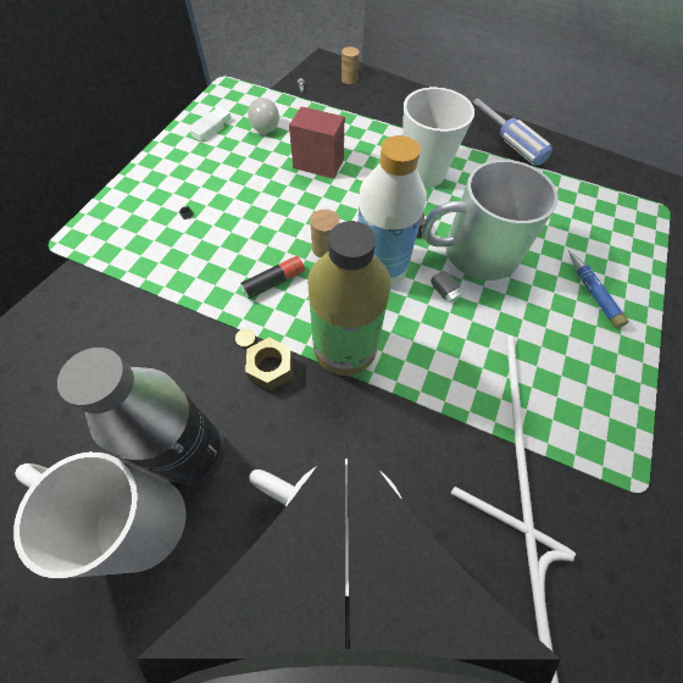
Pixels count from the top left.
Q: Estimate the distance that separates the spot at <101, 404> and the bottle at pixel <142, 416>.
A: Approximately 1.1 inches.
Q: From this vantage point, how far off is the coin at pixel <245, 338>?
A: Approximately 15.3 inches.
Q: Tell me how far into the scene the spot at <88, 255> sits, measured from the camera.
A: Approximately 17.0 inches.
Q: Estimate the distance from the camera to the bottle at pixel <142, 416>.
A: Approximately 8.6 inches.
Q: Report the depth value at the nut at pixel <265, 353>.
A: Approximately 14.7 inches.
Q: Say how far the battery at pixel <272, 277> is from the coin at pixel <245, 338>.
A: Approximately 2.6 inches.
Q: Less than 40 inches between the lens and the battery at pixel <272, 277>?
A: Yes.
